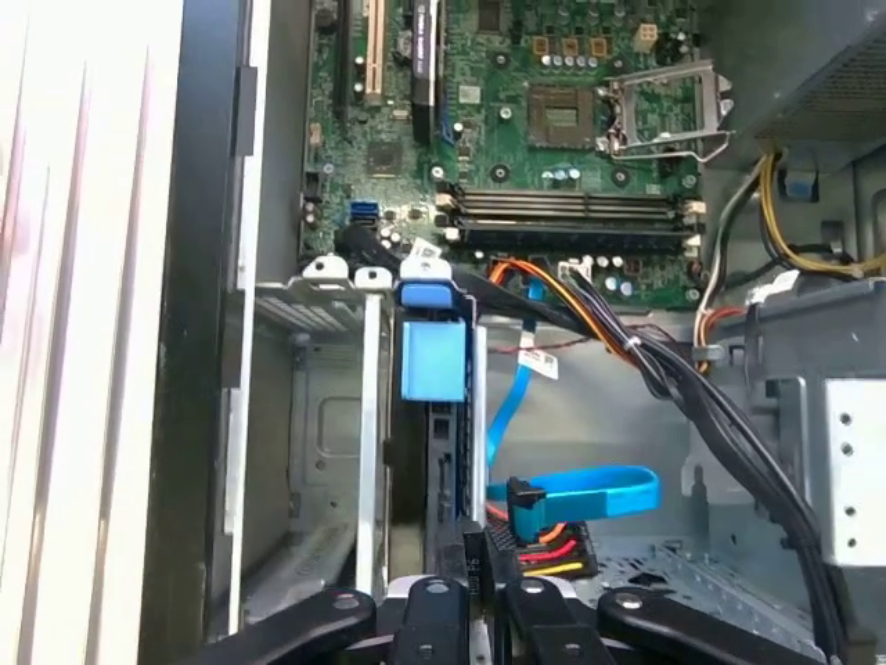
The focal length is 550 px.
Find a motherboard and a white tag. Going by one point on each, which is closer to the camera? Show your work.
Motherboard: pixel (472, 130), depth ≈ 34.5 cm
White tag: pixel (533, 359), depth ≈ 28.4 cm
Compare the depths: 28.4 < 34.5
Closer: white tag
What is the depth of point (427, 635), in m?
0.09
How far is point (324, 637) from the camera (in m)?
0.10
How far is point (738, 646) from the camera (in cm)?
9.6
